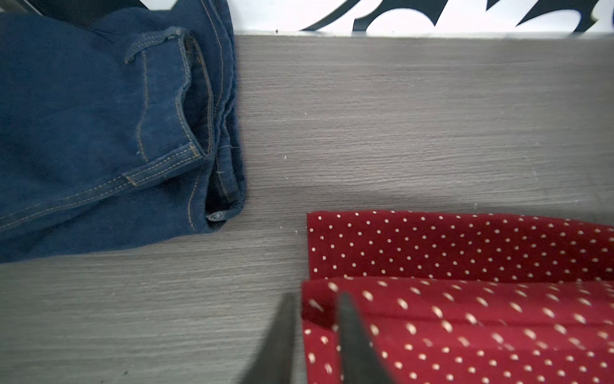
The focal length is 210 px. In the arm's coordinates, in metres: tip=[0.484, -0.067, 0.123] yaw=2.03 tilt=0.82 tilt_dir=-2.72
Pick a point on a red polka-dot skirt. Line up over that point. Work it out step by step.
Red polka-dot skirt: at (483, 296)
Going straight down, the gripper lands at: (307, 289)
Gap right in the picture ≈ 0.106 m
Gap up in the picture ≈ -0.001 m
Picture right, in the arm's axes = (cos(yaw), sin(yaw)) = (cos(2.03), sin(2.03)) = (-0.443, 0.896)
Picture up, in the arm's axes = (-sin(yaw), cos(yaw)) = (-0.896, -0.443)
Move = gap right × picture right + gap up × picture up = 0.106 × (-0.443, 0.896) + (-0.001) × (-0.896, -0.443) = (-0.046, 0.095) m
Target = tip + move = (0.484, -0.067) + (-0.046, 0.095) = (0.438, 0.028) m
Length of the move = √((-0.046)² + 0.095²) = 0.106 m
Lined up already (within 0.02 m)? 0.106 ≥ 0.02, so no
